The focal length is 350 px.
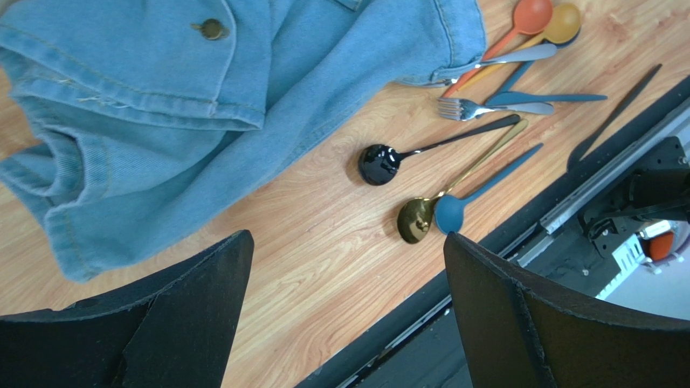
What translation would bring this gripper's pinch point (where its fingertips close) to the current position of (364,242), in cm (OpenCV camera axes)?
(1.5, 2.5, 19.7)

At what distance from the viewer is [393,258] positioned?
0.356 m

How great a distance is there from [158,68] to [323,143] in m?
0.147

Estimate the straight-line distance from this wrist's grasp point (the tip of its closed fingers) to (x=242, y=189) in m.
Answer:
0.165

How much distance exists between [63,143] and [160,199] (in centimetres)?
7.4

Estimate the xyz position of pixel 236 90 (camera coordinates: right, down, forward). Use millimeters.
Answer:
(-86, -81, 264)

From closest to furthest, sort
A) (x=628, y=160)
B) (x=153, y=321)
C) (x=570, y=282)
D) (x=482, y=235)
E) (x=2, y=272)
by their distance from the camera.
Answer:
(x=153, y=321) → (x=2, y=272) → (x=482, y=235) → (x=570, y=282) → (x=628, y=160)

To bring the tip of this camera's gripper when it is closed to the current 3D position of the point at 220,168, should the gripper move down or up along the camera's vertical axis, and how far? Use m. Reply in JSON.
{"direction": "up", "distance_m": 0.041}

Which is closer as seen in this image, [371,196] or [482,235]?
[371,196]

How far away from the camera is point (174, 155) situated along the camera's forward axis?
0.260 m

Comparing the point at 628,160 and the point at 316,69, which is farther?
the point at 628,160

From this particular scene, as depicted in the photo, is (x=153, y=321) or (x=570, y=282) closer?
(x=153, y=321)

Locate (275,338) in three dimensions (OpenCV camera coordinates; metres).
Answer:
(-0.069, 0.130, 0.321)

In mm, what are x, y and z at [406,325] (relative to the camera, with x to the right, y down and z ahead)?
(61, 139, 378)

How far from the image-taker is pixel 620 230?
1.422ft

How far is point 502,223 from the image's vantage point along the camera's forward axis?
15.99 inches

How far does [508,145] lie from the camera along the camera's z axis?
0.397 metres

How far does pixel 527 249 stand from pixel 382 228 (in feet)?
0.610

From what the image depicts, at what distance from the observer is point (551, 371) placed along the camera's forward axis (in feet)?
0.230

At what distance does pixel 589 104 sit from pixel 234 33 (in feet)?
1.387

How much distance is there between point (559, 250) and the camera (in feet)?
1.375

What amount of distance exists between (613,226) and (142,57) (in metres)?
0.531

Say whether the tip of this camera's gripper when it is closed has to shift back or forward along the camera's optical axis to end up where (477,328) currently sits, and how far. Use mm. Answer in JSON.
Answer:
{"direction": "back", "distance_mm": 39}

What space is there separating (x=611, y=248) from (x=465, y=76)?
288 mm

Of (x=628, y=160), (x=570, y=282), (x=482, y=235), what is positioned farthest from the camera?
(x=628, y=160)

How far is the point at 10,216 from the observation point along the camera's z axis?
10.24 inches

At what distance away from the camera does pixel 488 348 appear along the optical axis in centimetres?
10.1
